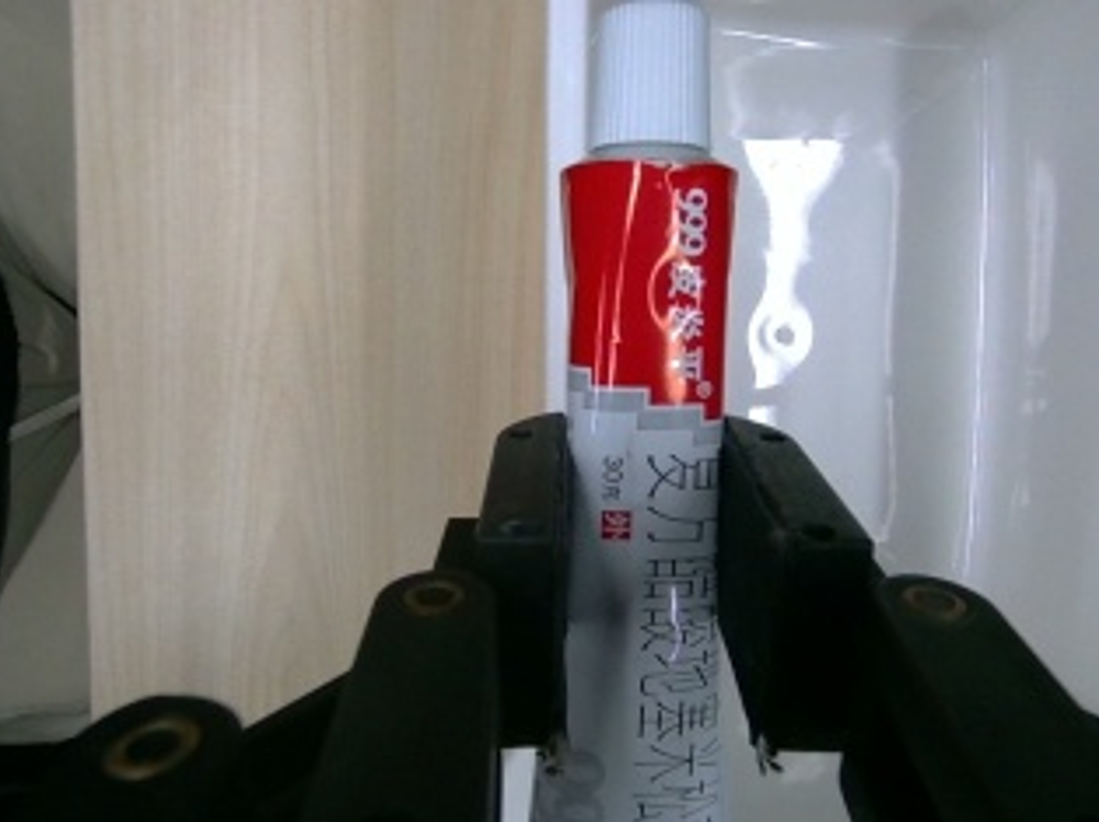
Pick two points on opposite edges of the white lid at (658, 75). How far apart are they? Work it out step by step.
Actual span ≈ 1.3 cm
Opposite edges: (596, 75), (705, 75)
Apparent span = 705 − 596 = 109 px
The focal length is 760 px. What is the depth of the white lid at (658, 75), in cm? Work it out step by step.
Depth = focal length × actual span / apparent span = 760 × 1.3 / 109 = 9.1 cm
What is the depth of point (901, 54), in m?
0.276
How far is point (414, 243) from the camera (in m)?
0.267
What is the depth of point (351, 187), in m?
0.264
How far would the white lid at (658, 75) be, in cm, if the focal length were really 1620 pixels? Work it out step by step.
Depth = focal length × actual span / apparent span = 1620 × 1.3 / 109 = 19.3 cm
